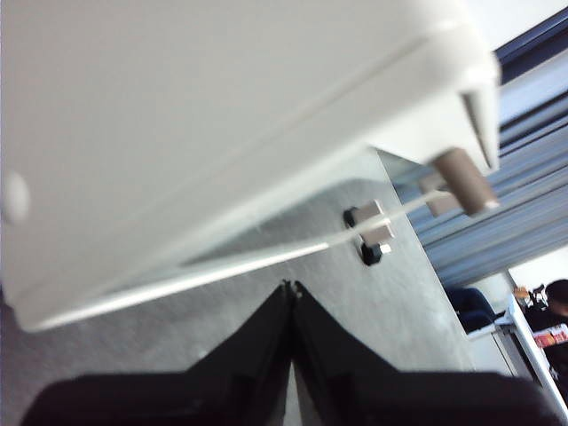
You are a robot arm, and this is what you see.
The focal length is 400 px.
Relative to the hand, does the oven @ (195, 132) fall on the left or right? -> Relative to my fingers, the oven @ (195, 132) is on my left.
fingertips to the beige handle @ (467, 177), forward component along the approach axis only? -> The along-axis distance from the fingertips to the beige handle @ (467, 177) works out to 0.056 m.
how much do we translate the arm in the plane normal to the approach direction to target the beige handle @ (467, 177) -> Getting the TCP in line with the beige handle @ (467, 177) takes 0.072 m right and 0.026 m up.
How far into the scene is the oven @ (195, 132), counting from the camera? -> From the viewpoint of this photo, the oven @ (195, 132) is 0.109 m away.
